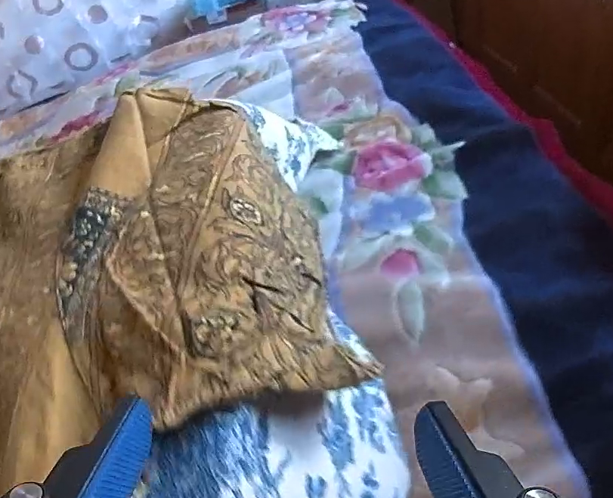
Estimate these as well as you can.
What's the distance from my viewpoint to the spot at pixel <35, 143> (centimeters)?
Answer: The spot at pixel <35, 143> sits about 107.6 centimeters away.
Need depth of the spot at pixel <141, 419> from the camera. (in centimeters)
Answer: 10.6 centimeters or so.
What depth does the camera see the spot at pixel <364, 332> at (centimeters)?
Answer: Looks like 45.3 centimeters.
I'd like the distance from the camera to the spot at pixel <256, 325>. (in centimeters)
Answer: 15.9 centimeters, roughly.
